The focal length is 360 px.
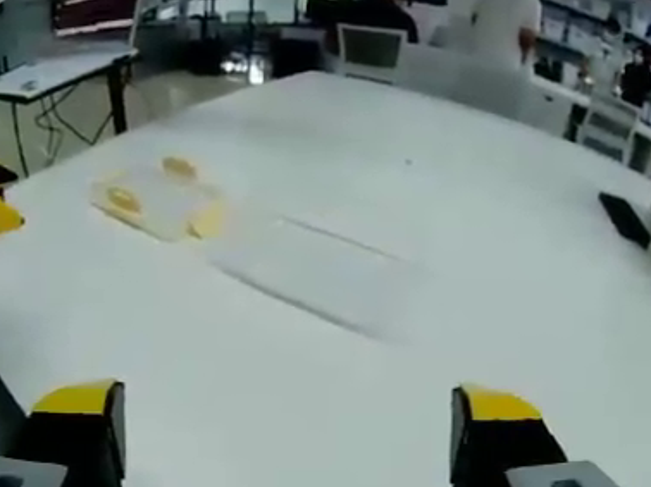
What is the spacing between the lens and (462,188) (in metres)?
0.530

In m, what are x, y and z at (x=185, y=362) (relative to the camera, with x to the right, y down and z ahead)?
(-0.102, 0.090, 0.248)

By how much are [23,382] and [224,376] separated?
6.55 inches

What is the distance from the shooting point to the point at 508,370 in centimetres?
27.0

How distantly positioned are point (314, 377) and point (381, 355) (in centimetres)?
5.7

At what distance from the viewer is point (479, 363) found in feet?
0.900

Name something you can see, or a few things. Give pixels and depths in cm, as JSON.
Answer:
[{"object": "container", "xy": [161, 203], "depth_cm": 40.9}]

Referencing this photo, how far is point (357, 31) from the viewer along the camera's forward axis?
2028mm

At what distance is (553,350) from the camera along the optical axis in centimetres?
28.8

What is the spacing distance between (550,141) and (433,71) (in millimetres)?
448

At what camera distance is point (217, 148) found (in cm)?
56.4

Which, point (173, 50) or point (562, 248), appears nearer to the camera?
point (562, 248)

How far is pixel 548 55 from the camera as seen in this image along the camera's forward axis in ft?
13.088

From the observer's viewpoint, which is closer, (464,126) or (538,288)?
(538,288)

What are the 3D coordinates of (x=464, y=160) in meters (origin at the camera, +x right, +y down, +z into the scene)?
(0.257, -0.147, 0.625)

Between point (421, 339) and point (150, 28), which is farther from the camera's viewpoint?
point (150, 28)

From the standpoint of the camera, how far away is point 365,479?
194 mm

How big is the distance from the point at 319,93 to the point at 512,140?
515mm
